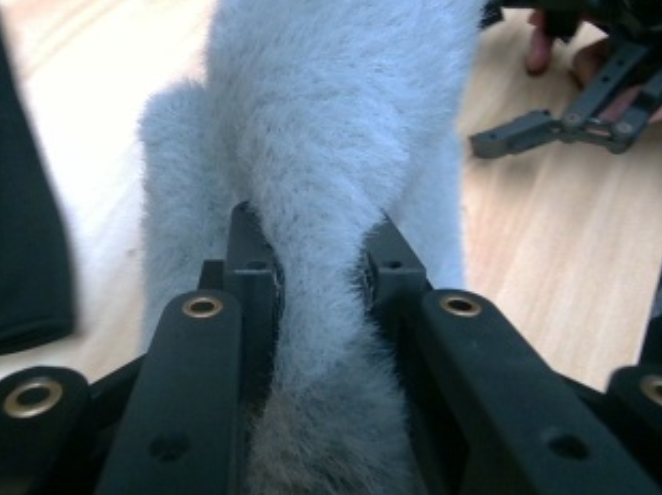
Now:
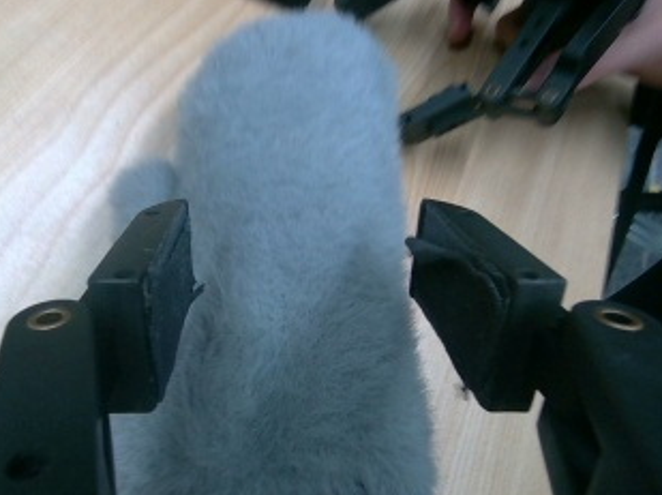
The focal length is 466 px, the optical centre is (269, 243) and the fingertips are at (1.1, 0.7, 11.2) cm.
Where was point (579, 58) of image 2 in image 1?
[656, 97]
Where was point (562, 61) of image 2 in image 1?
[640, 98]
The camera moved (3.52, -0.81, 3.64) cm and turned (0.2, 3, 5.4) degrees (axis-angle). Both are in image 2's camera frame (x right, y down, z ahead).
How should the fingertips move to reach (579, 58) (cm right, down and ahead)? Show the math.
Match in image 1: (656, 97)
Lens distortion: small
With the camera's turn undone = (656, 97) rotated by (-0.2, -3, -5.4) degrees = (602, 71)
Disparity in x = 602 - 579 = 23 px
Pixels from centre = 602 - 269 = 333 px
Depth = (focal length × move right - pixels from centre × move ahead) / disparity = (466 × 3.52 - 333 × 3.64) / 23 = (1640.32 - 1212.12) / 23 = 428.2 / 23 = 18.6 cm
Right of the camera ≈ 12.5 cm
Down from the camera ≈ -7.5 cm
Offset = (right, down, depth) - fingertips = (12.5, -7.5, 18.6) - (1.1, 0.7, 11.2) = (11.4, -8.2, 7.4) cm
Would closing now pinch that exact spot? no
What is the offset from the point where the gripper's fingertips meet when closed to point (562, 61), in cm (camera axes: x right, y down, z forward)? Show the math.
Match in image 1: (640, 98)
Lens distortion: small
With the camera's turn undone = (640, 98) rotated by (-0.2, -3, -5.4) degrees = (587, 73)
Disparity in x = 587 - 562 = 25 px
Pixels from centre = 587 - 269 = 318 px
Depth = (focal length × move right - pixels from centre × move ahead) / disparity = (466 × 3.52 - 318 × 3.64) / 25 = (1640.32 - 1157.52) / 25 = 482.8 / 25 = 19.3 cm
Right of the camera ≈ 12.3 cm
Down from the camera ≈ -7.6 cm
Offset = (right, down, depth) - fingertips = (12.3, -7.6, 19.3) - (1.1, 0.7, 11.2) = (11.2, -8.3, 8.1) cm
Would closing now pinch that exact spot? no
